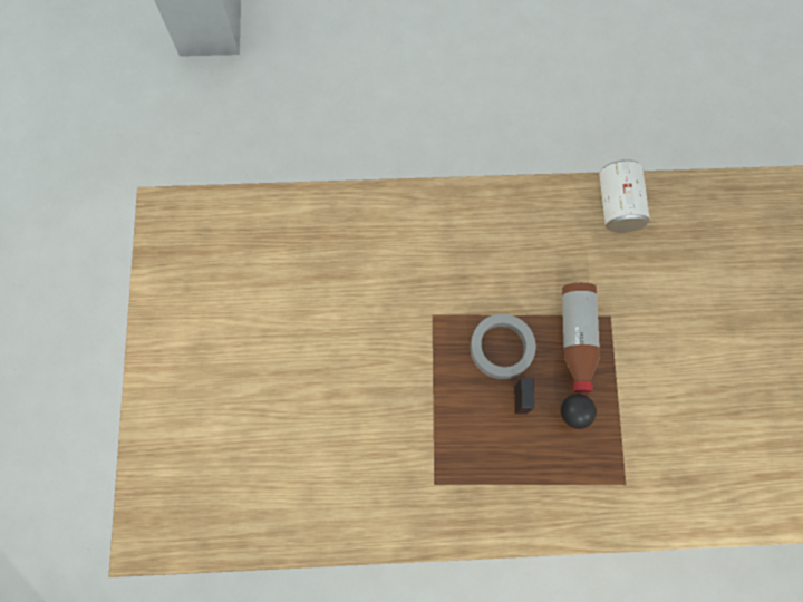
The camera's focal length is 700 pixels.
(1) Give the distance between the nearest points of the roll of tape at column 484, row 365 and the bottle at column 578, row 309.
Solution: 5 centimetres
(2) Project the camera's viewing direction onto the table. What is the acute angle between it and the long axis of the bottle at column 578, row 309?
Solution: 1°
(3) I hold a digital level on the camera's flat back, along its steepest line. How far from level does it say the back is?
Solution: 17°
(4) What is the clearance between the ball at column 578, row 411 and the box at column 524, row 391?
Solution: 5 centimetres
